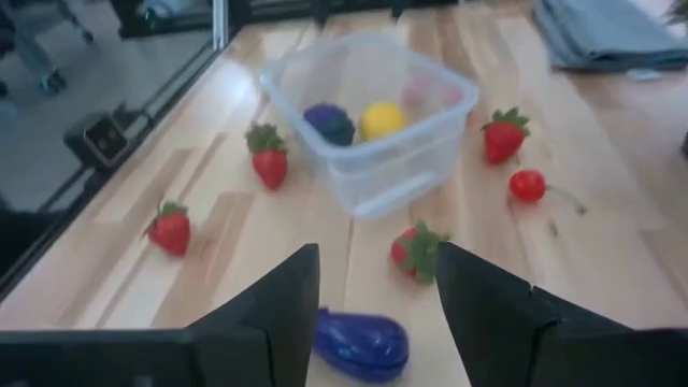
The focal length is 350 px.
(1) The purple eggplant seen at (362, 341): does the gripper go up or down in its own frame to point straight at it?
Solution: Down
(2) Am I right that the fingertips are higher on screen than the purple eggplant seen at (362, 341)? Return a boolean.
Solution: True
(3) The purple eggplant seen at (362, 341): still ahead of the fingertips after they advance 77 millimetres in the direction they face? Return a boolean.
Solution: False
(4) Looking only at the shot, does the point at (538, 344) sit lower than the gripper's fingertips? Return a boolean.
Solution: True
